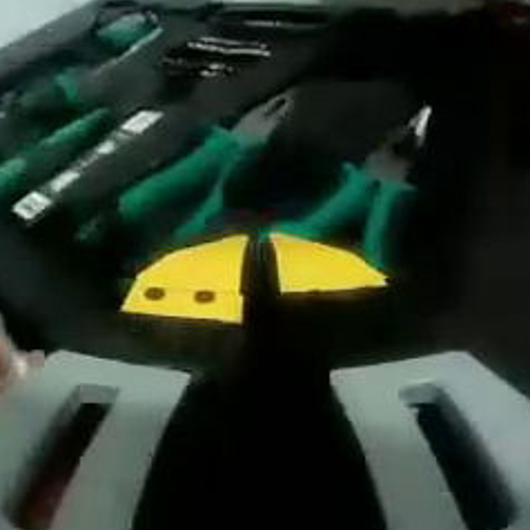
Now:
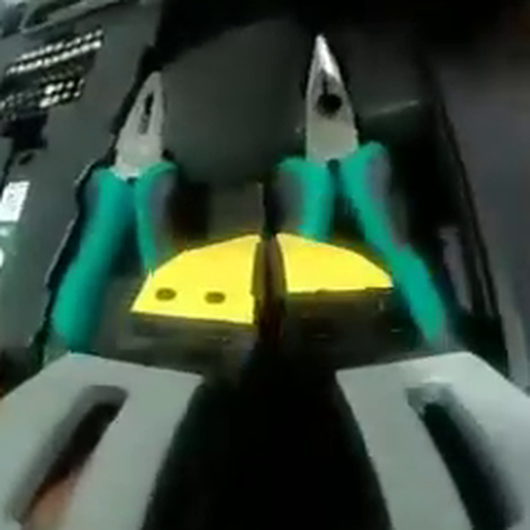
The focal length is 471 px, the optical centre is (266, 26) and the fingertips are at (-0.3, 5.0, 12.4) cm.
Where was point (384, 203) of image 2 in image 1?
[390, 225]
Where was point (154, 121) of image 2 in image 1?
[277, 115]
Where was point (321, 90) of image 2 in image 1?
[402, 140]
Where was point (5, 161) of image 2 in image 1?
[151, 95]
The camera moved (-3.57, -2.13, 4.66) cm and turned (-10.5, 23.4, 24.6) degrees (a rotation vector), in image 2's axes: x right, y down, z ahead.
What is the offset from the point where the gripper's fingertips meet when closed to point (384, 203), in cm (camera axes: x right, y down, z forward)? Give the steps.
Match in image 1: (390, 225)
Lens distortion: too large to triangulate
Estimated depth ≈ 12.9 cm
Right of the camera ≈ 3.5 cm
Down from the camera ≈ 5.2 cm
Offset = (right, down, depth) − fingertips = (3.5, 5.2, 12.9) − (-0.3, 5.0, 12.4) = (3.8, 0.2, 0.5) cm
Between the fingers? maybe
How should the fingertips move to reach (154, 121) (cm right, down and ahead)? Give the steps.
Match in image 1: (277, 115)
Lens distortion: small
Without the rotation = (277, 115) rotated by (10.5, -23.4, -24.6) degrees = (103, 61)
Shift in y = 61 − 121 = -60 px
Pixels from centre = 61 − 26 = 35 px
Depth = (focal length × move down − pixels from centre × move ahead) ÷ shift = (471 × (-2.13) − 35 × 4.66) ÷ (-60) = (-1003.23 − 163.1) ÷ (-60) = -1166.33 ÷ (-60) = 19.4 cm
Right of the camera ≈ -4.7 cm
Down from the camera ≈ 4.0 cm
Offset = (right, down, depth) − fingertips = (-4.7, 4.0, 19.4) − (-0.3, 5.0, 12.4) = (-4.4, -1.0, 7.0) cm
Between the fingers? no
